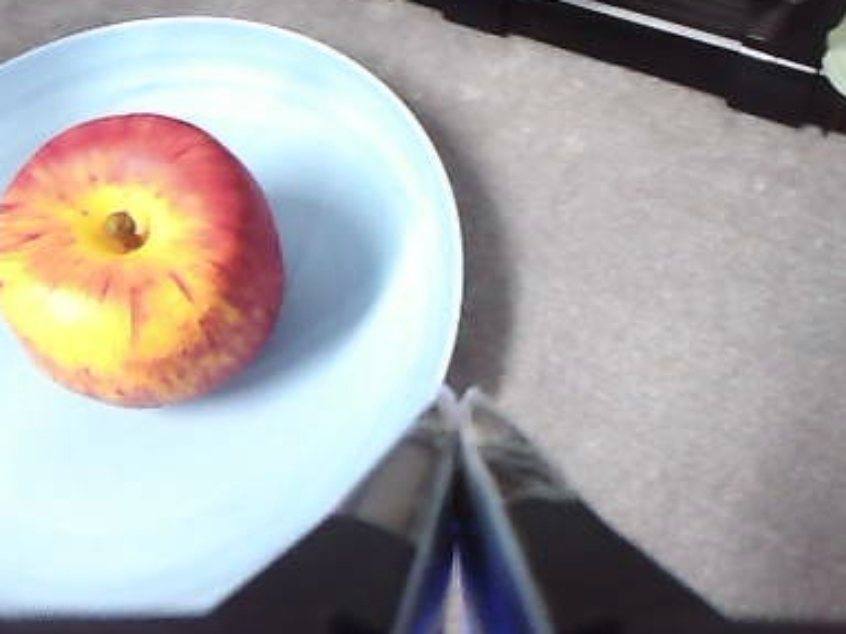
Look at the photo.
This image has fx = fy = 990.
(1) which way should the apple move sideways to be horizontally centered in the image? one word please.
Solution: right
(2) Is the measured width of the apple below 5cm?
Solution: no
